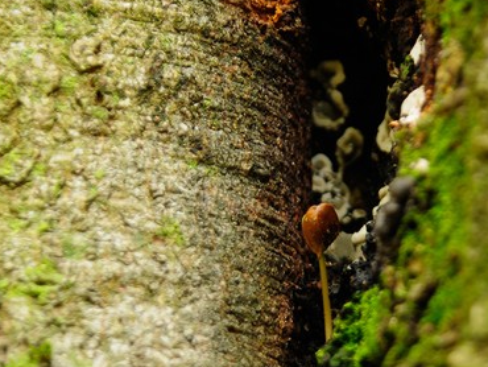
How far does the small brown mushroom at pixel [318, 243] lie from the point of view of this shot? The small brown mushroom at pixel [318, 243] sits about 332 mm away.
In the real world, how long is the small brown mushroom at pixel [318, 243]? around 39 mm
